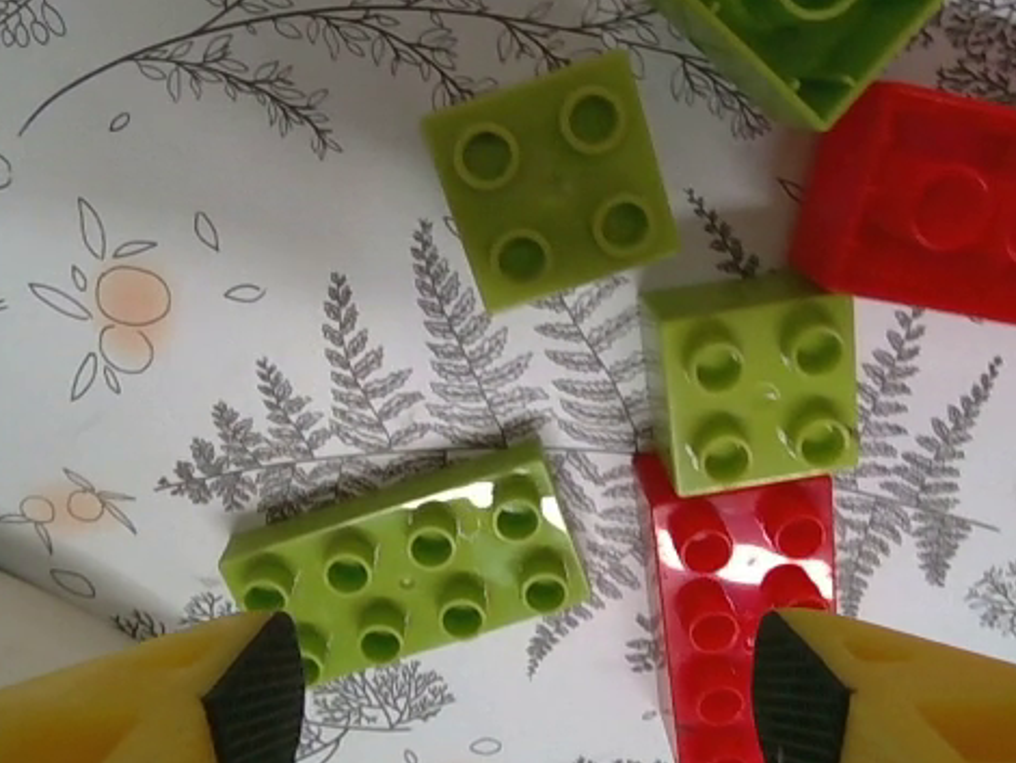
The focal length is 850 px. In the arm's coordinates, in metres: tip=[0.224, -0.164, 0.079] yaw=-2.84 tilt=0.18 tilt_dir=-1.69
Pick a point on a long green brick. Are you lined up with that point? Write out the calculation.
Long green brick: at (407, 563)
Spot straight below the gripper: (496, 423)
Gap right in the picture ~ -0.018 m
Gap up in the picture ~ -0.023 m
Picture right, in the arm's axes = (cos(yaw), sin(yaw)) = (cos(-2.84), sin(-2.84)) = (-0.955, -0.297)
Picture up, in the arm's axes = (-sin(yaw), cos(yaw)) = (0.297, -0.955)
Move = gap right * picture right + gap up * picture up = -0.018 * (-0.955, -0.297) + (-0.023) * (0.297, -0.955) = (0.010, 0.027) m
Goal = tip + move = (0.224, -0.164) + (0.010, 0.027) = (0.234, -0.137) m
Length of the move = sqrt(0.010**2 + 0.027**2) = 0.029 m
Lined up (within 0.02 m)? 0.029 >= 0.02, so no
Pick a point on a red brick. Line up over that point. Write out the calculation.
Red brick: at (731, 610)
Spot straight below the gripper: (496, 423)
Gap right in the picture ~ 0.039 m
Gap up in the picture ~ -0.027 m
Picture right, in the arm's axes = (cos(yaw), sin(yaw)) = (cos(-2.84), sin(-2.84)) = (-0.955, -0.297)
Picture up, in the arm's axes = (-sin(yaw), cos(yaw)) = (0.297, -0.955)
Move = gap right * picture right + gap up * picture up = 0.039 * (-0.955, -0.297) + (-0.027) * (0.297, -0.955) = (-0.045, 0.014) m
Goal = tip + move = (0.224, -0.164) + (-0.045, 0.014) = (0.179, -0.150) m
Length of the move = sqrt((-0.045)**2 + 0.014**2) = 0.047 m
Lined up to begin with (within 0.02 m)? 0.047 >= 0.02, so no
